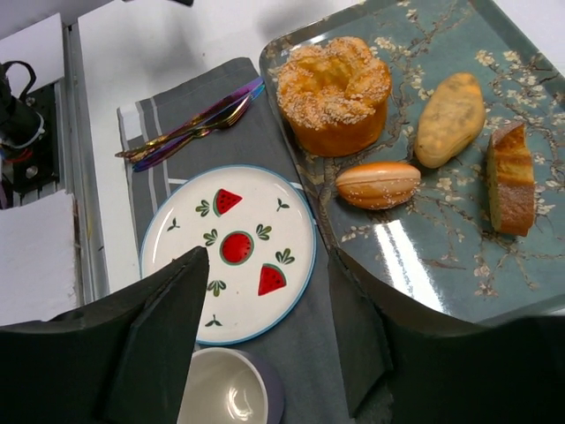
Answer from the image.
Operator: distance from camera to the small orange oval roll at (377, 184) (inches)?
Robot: Around 13.3 in
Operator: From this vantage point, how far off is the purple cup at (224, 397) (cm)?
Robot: Around 32.3 cm
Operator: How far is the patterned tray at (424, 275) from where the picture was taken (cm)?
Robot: Around 34.2 cm
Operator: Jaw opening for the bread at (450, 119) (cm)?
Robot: Around 6.1 cm
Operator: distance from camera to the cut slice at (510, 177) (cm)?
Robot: Around 29.0 cm
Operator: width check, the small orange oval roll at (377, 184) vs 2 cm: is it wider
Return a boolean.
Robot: True
